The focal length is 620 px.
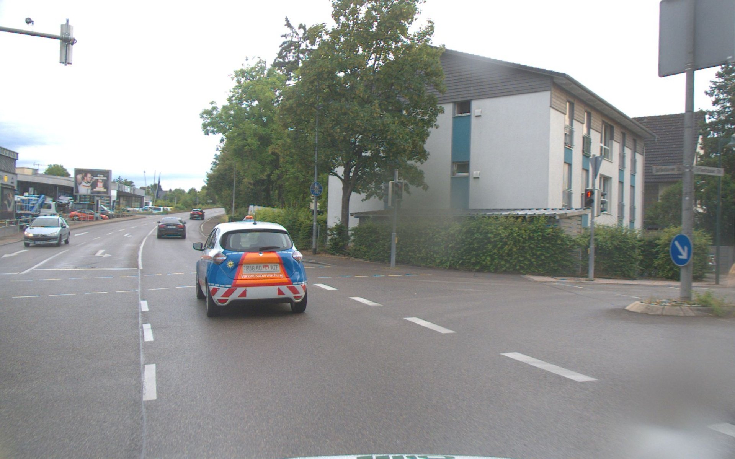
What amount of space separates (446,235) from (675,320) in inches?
524

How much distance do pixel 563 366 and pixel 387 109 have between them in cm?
2435

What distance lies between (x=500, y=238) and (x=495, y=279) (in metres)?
3.12

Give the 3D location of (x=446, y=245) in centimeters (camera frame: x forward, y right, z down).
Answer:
(2339, 277, 70)

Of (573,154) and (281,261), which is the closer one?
(281,261)

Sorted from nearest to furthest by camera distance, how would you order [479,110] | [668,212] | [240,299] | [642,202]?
[240,299] < [479,110] < [642,202] < [668,212]

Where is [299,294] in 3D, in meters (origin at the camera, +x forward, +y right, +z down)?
(9.92, -1.19, 1.05)

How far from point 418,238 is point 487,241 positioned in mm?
2662

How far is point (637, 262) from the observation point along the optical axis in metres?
23.3

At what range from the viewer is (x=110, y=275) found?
18.3 meters

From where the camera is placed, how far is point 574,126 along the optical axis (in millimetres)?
30393

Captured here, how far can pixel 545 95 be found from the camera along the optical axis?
91.9ft

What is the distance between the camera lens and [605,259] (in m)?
23.1

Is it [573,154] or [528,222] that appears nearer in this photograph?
[528,222]

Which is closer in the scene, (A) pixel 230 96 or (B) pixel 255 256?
(B) pixel 255 256

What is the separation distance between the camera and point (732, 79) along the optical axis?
4276 cm

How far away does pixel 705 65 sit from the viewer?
12.0 metres

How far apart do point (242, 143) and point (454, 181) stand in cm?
2756

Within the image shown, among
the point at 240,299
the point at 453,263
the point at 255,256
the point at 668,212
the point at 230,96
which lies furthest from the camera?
the point at 230,96

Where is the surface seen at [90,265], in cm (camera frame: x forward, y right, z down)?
(2208, -1011, 134)

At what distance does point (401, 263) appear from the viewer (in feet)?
80.0

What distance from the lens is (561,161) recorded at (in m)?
28.9

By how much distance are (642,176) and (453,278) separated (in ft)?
87.5
